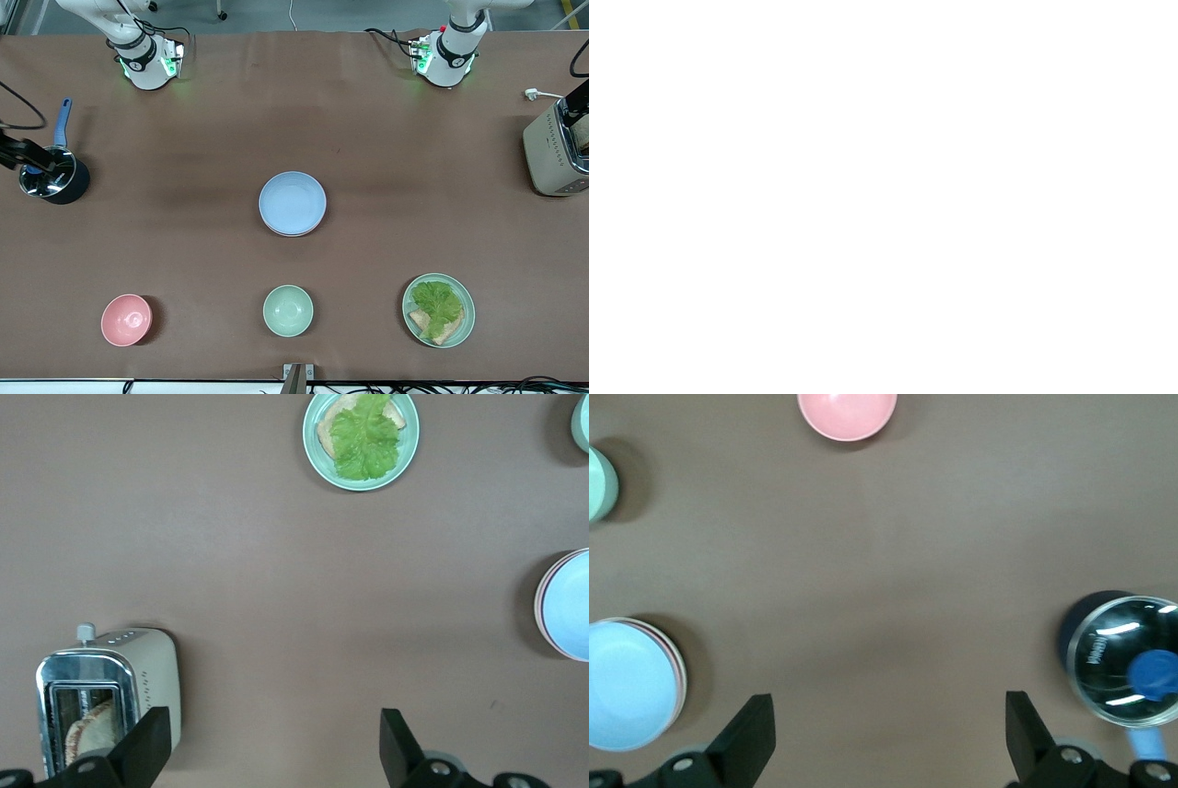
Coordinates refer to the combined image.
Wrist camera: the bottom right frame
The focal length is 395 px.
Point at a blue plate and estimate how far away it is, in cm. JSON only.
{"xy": [624, 683], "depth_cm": 62.1}
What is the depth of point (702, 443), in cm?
60.4
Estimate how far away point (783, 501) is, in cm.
60.1
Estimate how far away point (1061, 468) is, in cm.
56.9
